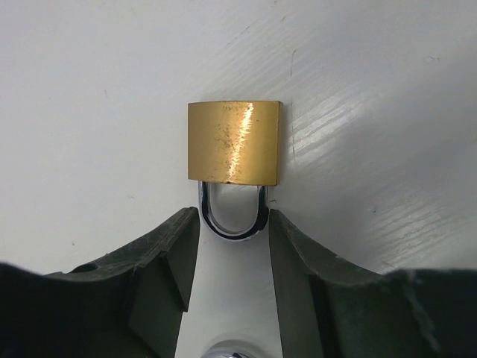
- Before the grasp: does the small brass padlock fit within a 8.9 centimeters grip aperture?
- Yes.
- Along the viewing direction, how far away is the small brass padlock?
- About 13.7 centimeters.
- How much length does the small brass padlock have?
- About 7.3 centimeters.
